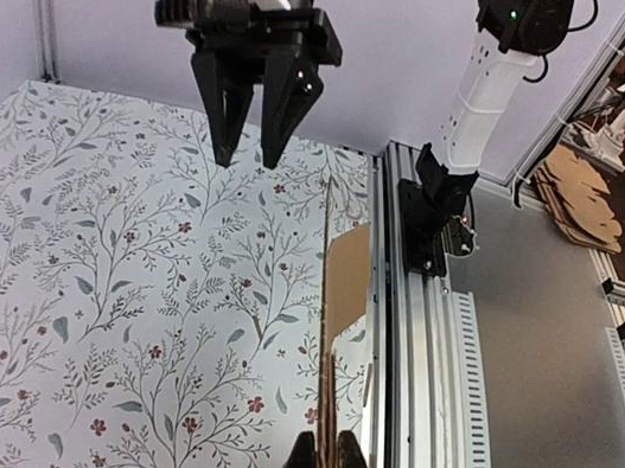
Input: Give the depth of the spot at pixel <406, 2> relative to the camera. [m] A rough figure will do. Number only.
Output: 0.58
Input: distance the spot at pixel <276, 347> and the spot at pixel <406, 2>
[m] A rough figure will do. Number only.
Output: 0.56
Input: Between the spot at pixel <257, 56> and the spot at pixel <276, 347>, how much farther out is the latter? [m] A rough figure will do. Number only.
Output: 0.21
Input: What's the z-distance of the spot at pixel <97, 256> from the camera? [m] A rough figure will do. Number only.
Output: 0.46
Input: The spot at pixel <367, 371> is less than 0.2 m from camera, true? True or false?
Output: false
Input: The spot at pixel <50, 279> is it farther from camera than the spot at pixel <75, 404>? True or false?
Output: true
